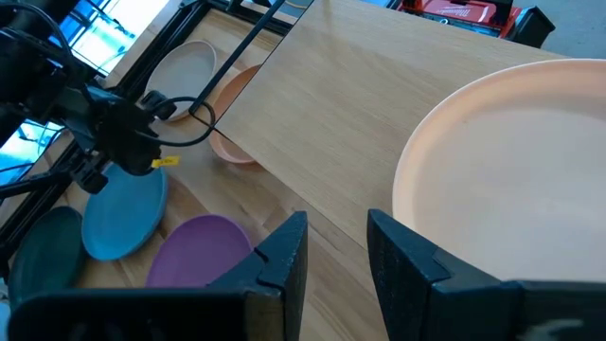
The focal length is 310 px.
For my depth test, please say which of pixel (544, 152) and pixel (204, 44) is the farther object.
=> Pixel (204, 44) is deeper.
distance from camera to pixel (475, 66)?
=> Estimated at 9.5 in.
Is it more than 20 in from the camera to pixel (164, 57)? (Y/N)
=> Y
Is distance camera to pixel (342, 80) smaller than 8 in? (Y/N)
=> N
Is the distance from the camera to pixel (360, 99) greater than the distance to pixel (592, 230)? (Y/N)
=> Y
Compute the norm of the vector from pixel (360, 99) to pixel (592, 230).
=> Somewhere around 7.2 in.
